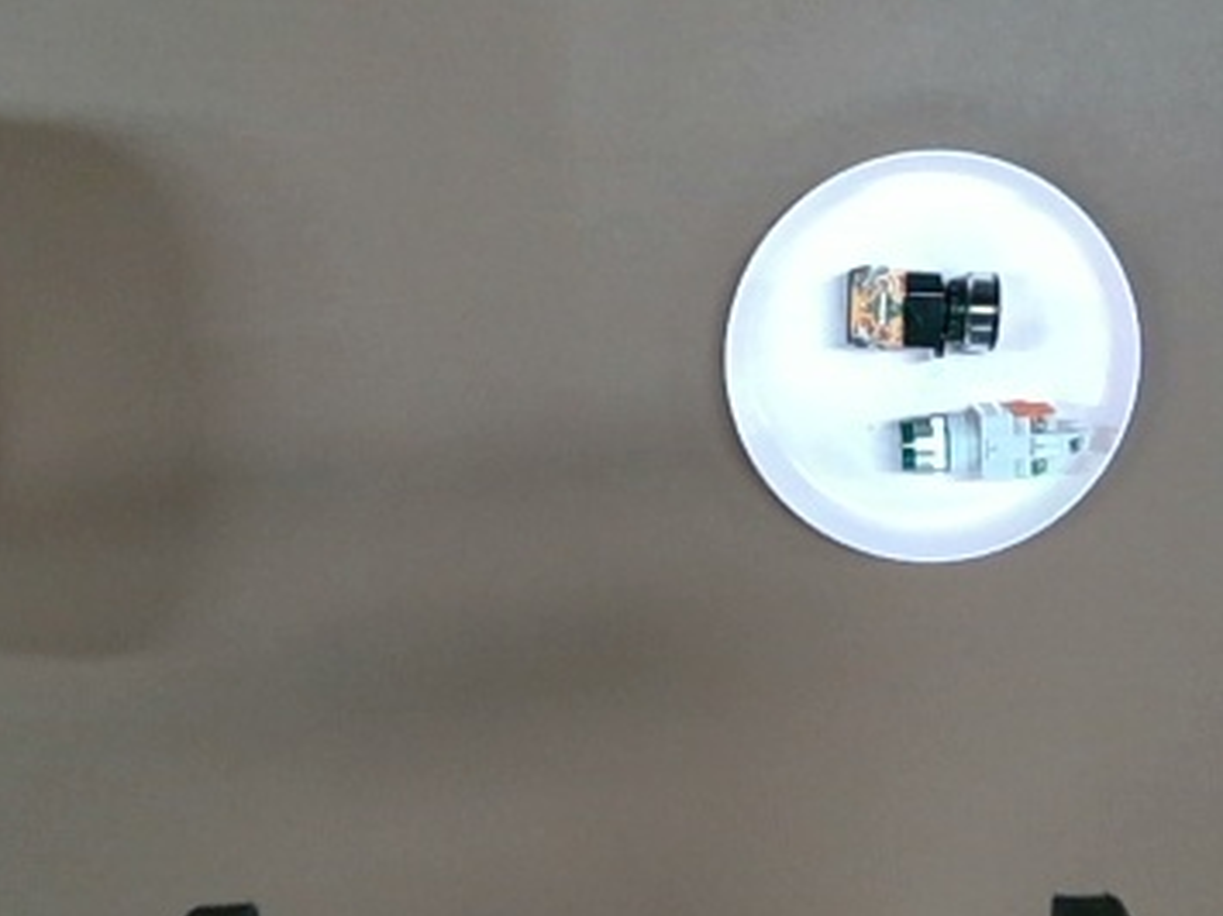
Can you estimate how wide the white plate located at (818, 401) actually is? (in inches) Roughly is fine. -> around 7 inches
